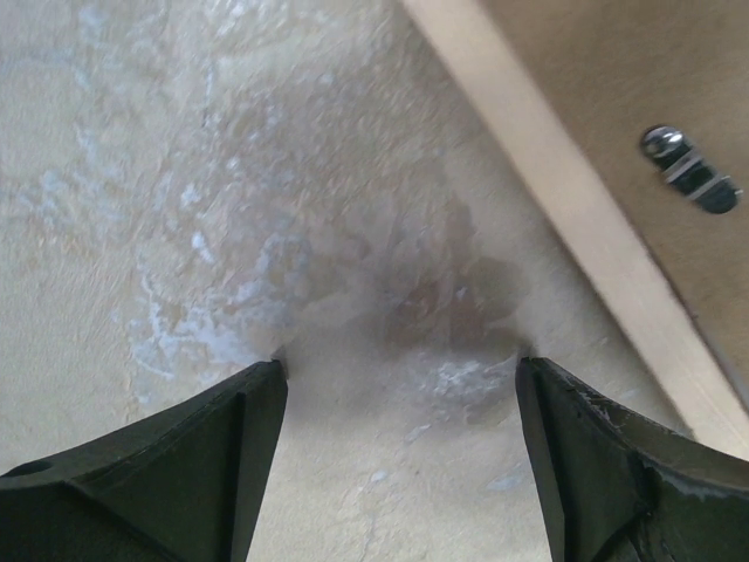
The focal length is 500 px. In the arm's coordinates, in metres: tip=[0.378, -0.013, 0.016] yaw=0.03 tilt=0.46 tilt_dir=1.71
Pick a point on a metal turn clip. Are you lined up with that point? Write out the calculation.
Metal turn clip: at (689, 172)
Spot straight below the gripper: (404, 365)
Error right in the image ≈ 0.072 m
Error up in the image ≈ 0.059 m
Image right, in the arm's axes = (cos(yaw), sin(yaw)) = (cos(0.03), sin(0.03)) = (1.000, 0.030)
Image up, in the arm's axes = (-sin(yaw), cos(yaw)) = (-0.030, 1.000)
Move = error right · image right + error up · image up = 0.072 · (1.000, 0.030) + 0.059 · (-0.030, 1.000) = (0.070, 0.061) m
New position = tip + move = (0.378, -0.013) + (0.070, 0.061) = (0.448, 0.048) m
Length of the move = √(0.070² + 0.061²) = 0.093 m
Lined up (within 0.02 m)? 0.093 ≥ 0.02, so no
